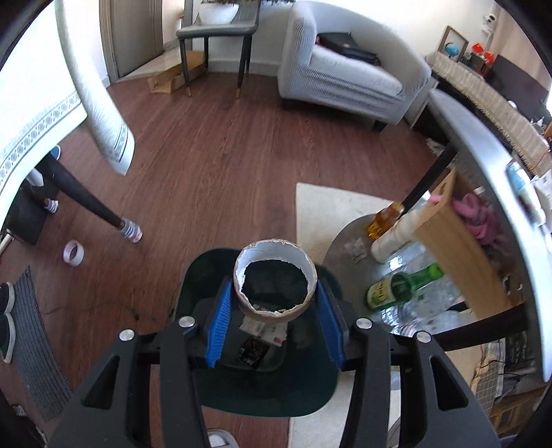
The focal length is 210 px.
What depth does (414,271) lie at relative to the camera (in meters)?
0.334

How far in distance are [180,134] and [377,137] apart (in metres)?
1.043

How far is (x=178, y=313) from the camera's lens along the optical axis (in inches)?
9.27

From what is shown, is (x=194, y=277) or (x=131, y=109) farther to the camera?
(x=131, y=109)

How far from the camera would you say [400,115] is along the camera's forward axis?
878 millimetres

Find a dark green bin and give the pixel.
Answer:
(266, 386)

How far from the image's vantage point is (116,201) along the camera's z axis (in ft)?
1.999

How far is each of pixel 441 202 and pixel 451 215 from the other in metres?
0.032

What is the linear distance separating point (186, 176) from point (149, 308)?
1.524 ft

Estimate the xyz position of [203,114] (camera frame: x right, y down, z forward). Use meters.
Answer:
(-0.354, -0.568, 0.908)

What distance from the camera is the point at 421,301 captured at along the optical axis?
0.986ft

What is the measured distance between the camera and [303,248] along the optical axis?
0.624 metres

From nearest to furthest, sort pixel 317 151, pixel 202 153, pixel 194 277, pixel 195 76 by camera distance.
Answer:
pixel 194 277, pixel 202 153, pixel 317 151, pixel 195 76

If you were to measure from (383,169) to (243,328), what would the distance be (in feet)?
2.957

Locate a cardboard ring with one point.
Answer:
(275,280)

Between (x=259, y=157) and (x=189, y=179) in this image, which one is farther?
(x=259, y=157)

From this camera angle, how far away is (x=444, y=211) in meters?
0.209

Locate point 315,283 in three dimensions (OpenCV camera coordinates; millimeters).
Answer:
(23, 31, 115)

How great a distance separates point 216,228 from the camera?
2.030ft
